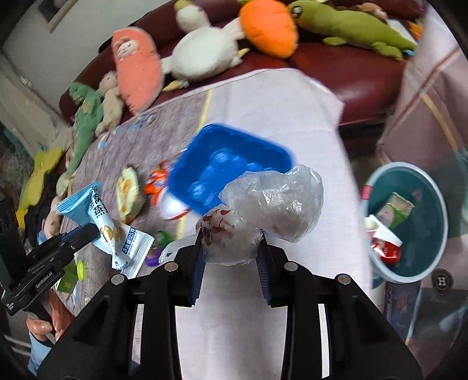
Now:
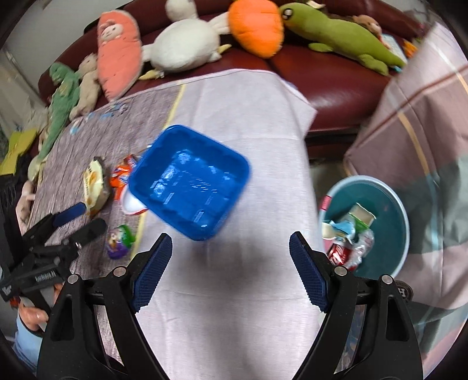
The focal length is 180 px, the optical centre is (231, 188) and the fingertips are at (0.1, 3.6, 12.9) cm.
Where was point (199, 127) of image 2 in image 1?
[236, 126]
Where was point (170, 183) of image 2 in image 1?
[210, 183]
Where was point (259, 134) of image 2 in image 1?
[294, 129]
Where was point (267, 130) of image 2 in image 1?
[301, 124]
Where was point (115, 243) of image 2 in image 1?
[153, 249]
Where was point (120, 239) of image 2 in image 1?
[158, 245]
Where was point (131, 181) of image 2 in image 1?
[170, 183]
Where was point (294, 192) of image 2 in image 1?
[335, 182]
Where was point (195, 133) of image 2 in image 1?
[233, 131]
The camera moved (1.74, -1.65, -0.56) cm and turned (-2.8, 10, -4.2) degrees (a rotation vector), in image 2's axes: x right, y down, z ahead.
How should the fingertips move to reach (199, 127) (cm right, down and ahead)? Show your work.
In image 1: (236, 126)
Lens distortion: too large to triangulate
Depth by eye ≈ 33.6 cm
Right of the camera ≈ -6.1 cm
Down from the camera ≈ -12.0 cm
From the fingertips = (right, down, depth) - fingertips = (-6.1, -12.0, 33.6) - (0.1, 3.6, 12.9) = (-6.2, -15.6, 20.7) cm
Between the fingers? no
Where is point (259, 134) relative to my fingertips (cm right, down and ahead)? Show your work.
In image 1: (294, 129)
Lens distortion: small
Corrected for the turn = (294, 129) rotated by (2.8, -10, 4.2) degrees = (265, 126)
Parallax in y = 126 - 134 = -8 px, too small to triangulate
Depth by eye ≈ 30.5 cm
Right of the camera ≈ 4.9 cm
Down from the camera ≈ -9.5 cm
From the fingertips = (right, down, depth) - fingertips = (4.9, -9.5, 30.5) - (0.1, 3.6, 12.9) = (4.8, -13.1, 17.6) cm
Between the fingers? no
